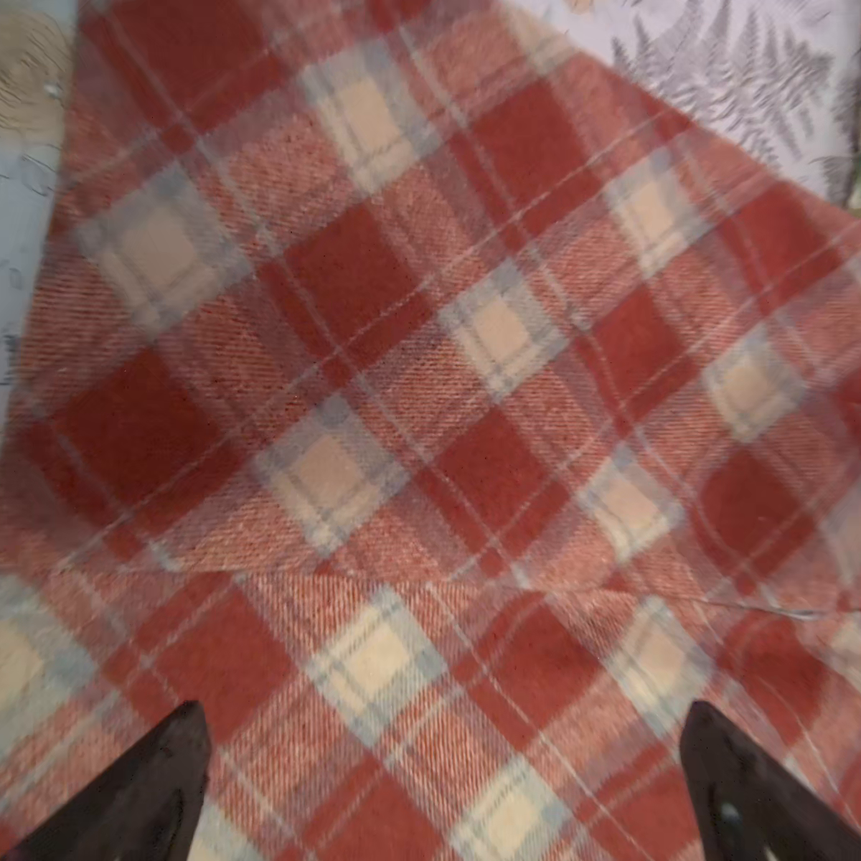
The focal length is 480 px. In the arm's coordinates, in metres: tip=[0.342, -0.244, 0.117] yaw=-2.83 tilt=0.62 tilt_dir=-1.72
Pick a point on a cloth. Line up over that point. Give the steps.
Cloth: at (480, 396)
Spot straight below the gripper: (369, 615)
Error right in the picture ~ 0.043 m
Error up in the picture ~ 0.080 m
Picture right, in the arm's axes = (cos(yaw), sin(yaw)) = (cos(-2.83), sin(-2.83)) = (-0.952, -0.307)
Picture up, in the arm's axes = (-sin(yaw), cos(yaw)) = (0.307, -0.952)
Move = error right * picture right + error up * picture up = 0.043 * (-0.952, -0.307) + 0.080 * (0.307, -0.952) = (-0.016, -0.089) m
Goal = tip + move = (0.342, -0.244) + (-0.016, -0.089) = (0.326, -0.333) m
Distance to move = sqrt((-0.016)**2 + (-0.089)**2) = 0.090 m
Lined up before the move (within 0.02 m)? 0.090 >= 0.02, so no
